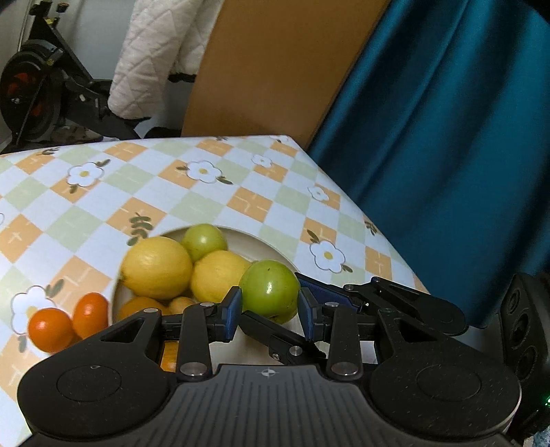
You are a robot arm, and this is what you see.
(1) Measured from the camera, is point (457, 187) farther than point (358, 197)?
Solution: No.
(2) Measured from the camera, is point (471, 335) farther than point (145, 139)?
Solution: No.
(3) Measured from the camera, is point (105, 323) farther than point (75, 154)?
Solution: No.
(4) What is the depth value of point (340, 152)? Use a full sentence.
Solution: The camera depth at point (340, 152) is 59.4 cm.
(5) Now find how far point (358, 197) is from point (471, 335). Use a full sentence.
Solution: Between point (471, 335) and point (358, 197), the distance is 50.8 cm.
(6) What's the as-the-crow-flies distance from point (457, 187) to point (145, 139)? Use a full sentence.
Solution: The segment joining point (457, 187) and point (145, 139) has a length of 56.6 cm.
